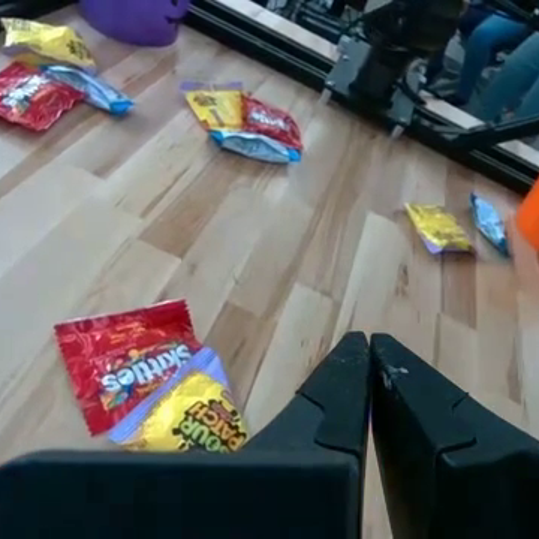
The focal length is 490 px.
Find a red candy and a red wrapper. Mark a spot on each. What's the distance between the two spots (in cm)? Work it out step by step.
Red candy: pixel (270, 122), depth ≈ 54.2 cm
Red wrapper: pixel (126, 349), depth ≈ 30.2 cm
Difference in the image plane ≈ 22.5 cm
Depth difference = 54.2 − 30.2 = 24.0 cm
Distance = √(difference in the image plane² + depth difference²) = √(22.5² + 24.0²) = 32.9 cm
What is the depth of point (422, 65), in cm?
66.0
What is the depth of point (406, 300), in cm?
44.7
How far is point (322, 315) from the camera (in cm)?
39.7
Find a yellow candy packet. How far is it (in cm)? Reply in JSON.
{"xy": [41, 44], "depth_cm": 45.3}
